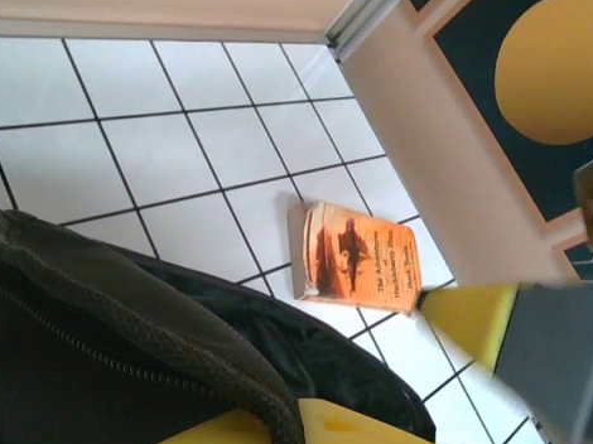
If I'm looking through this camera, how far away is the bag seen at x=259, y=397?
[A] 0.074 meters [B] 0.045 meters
[A]
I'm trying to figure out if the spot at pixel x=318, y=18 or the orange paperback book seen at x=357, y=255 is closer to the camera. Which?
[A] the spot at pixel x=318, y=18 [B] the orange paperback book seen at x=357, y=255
[B]
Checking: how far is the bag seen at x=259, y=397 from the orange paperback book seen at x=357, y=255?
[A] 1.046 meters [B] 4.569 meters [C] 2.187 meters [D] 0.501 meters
[D]
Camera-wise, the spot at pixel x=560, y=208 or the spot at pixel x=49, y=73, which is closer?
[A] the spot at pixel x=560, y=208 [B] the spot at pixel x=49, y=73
[B]
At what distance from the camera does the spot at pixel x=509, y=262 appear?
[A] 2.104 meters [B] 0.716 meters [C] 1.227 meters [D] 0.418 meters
[B]
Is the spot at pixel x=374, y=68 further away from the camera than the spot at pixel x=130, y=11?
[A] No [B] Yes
[B]
